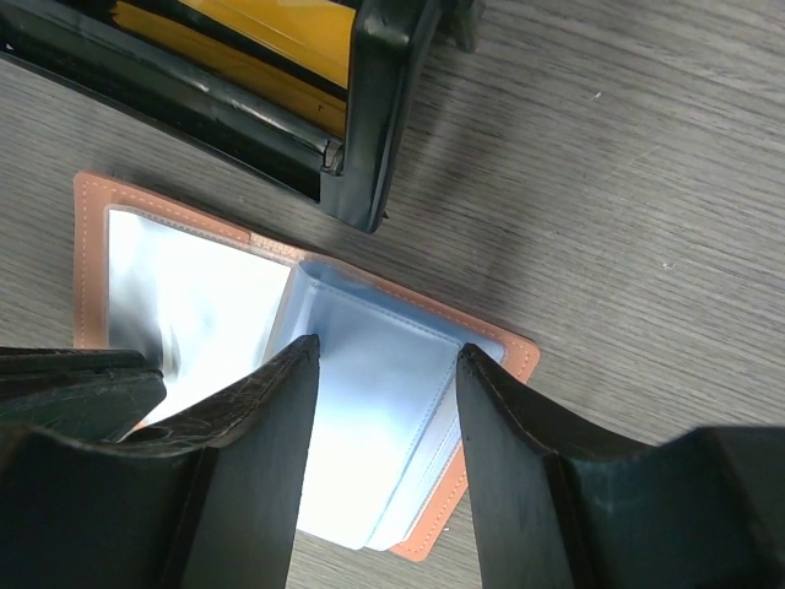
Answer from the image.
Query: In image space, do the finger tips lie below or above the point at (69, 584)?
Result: above
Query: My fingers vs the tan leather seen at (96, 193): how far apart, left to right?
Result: left 9.7 centimeters
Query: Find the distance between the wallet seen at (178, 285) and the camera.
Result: about 16.6 centimeters
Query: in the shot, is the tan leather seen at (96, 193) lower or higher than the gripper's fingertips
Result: higher
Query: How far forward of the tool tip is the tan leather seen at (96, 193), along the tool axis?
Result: about 4.6 centimeters
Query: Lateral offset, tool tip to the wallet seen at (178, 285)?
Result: left 7.2 centimeters
